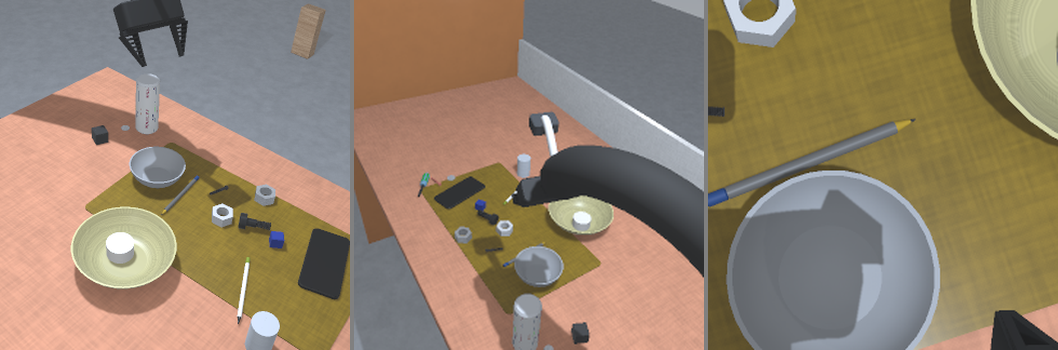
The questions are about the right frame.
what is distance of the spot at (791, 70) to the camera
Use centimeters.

43.1

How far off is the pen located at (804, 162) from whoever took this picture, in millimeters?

414

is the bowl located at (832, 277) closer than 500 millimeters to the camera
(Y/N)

Y

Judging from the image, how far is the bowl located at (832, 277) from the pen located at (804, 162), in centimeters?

7.1

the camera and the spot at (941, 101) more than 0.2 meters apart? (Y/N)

Y

